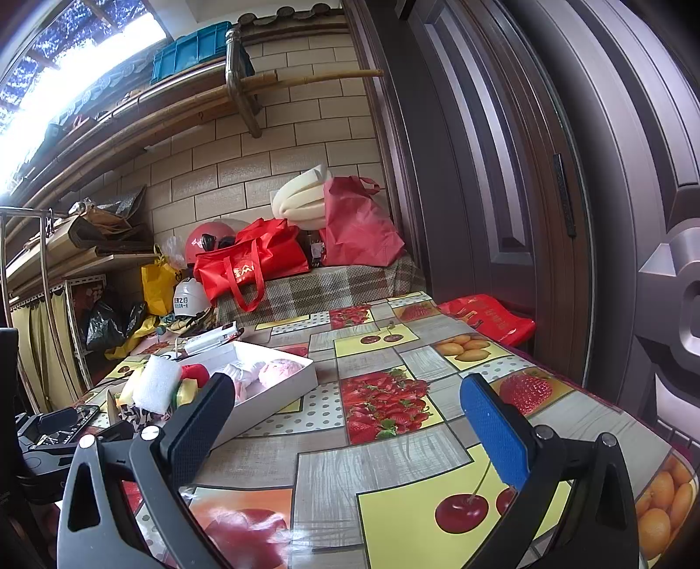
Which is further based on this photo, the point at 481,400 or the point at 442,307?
the point at 442,307

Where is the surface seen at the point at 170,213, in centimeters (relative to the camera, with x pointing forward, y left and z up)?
(109.8, 88.4, 41.5)

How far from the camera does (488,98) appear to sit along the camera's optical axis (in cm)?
55.0

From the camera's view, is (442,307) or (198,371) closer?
(198,371)

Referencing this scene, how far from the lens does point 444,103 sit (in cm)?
78.0

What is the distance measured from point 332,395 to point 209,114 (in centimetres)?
129.4

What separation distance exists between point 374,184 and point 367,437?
3.438 feet

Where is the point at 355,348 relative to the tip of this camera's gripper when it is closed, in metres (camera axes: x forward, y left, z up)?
(0.374, -0.015, -0.061)

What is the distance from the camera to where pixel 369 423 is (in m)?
0.276

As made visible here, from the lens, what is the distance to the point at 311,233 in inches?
41.15

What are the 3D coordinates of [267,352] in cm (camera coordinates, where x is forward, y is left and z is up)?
(44.6, 13.8, -9.7)

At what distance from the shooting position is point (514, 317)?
67.9 cm

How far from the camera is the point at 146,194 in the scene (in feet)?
3.475

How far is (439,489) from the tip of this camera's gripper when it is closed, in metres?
0.141

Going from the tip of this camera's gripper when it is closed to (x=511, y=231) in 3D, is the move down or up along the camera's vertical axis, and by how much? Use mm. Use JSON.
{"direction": "up", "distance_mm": 222}

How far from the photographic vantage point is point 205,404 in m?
0.082

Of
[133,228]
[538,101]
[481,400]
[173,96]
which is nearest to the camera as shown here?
[481,400]

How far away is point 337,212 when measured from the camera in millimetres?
861

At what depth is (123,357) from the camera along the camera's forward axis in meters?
0.899

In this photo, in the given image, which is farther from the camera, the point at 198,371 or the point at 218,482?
the point at 198,371

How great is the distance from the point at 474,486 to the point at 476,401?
13.6cm

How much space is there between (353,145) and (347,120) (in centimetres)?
15.4

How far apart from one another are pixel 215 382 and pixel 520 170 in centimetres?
75.7

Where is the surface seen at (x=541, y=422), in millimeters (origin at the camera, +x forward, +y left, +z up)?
(192, -190, -123)

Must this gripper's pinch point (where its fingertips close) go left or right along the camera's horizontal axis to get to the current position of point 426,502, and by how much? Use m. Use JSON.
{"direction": "right", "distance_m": 0.060}

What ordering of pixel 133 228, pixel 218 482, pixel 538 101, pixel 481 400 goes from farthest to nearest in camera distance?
pixel 133 228 > pixel 538 101 > pixel 218 482 > pixel 481 400

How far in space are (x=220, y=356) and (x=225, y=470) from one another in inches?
12.48
